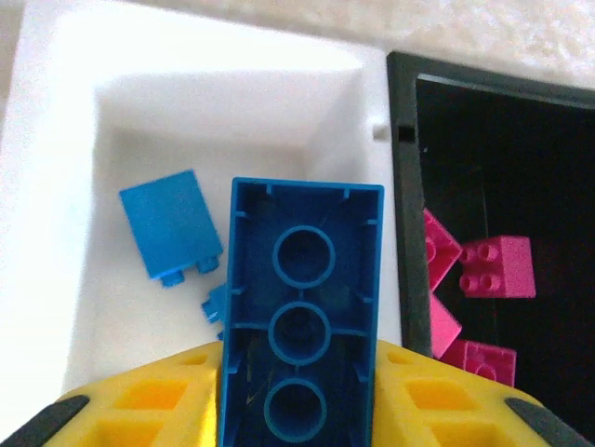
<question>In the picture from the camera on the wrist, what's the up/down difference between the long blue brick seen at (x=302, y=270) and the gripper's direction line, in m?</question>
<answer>up: 0.026 m</answer>
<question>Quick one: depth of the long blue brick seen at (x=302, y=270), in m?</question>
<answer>about 0.084 m</answer>
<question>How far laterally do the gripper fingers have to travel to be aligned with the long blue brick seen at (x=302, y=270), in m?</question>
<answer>right: 0.002 m</answer>
